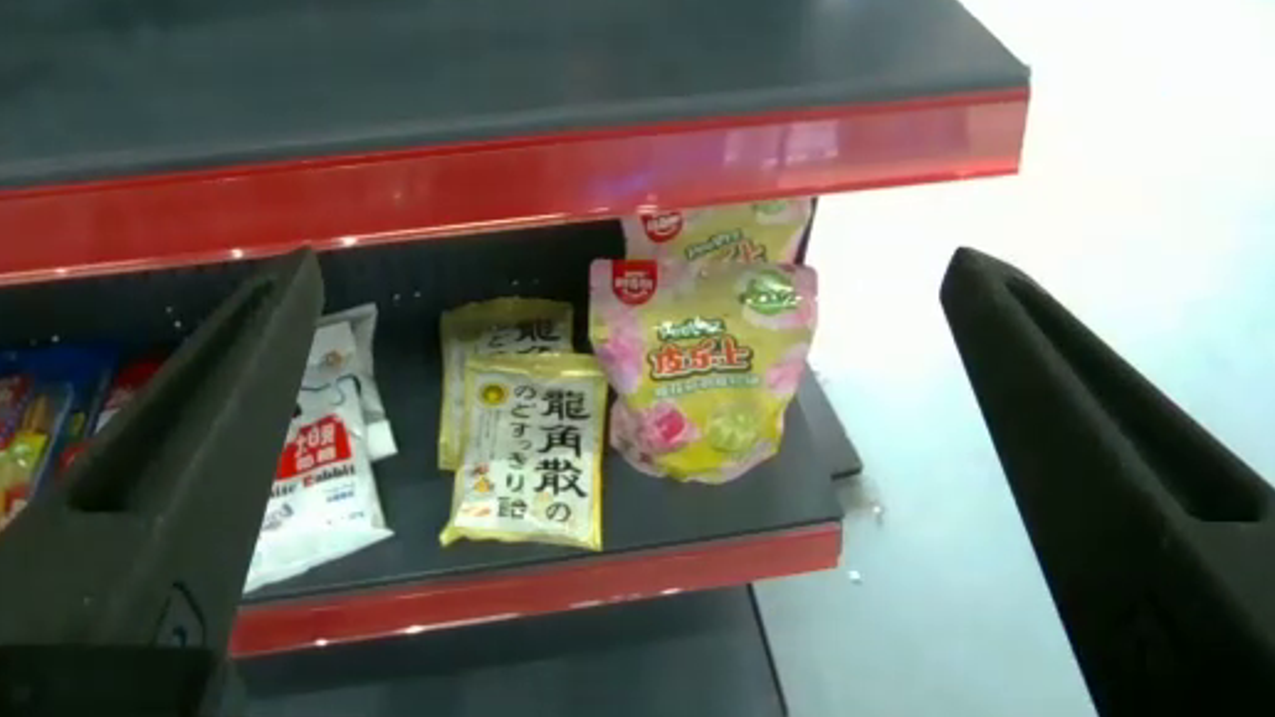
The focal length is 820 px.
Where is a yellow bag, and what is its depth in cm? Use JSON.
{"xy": [527, 480], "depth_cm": 68.9}
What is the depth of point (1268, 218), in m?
1.795
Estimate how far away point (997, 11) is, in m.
2.343
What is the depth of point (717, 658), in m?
0.992
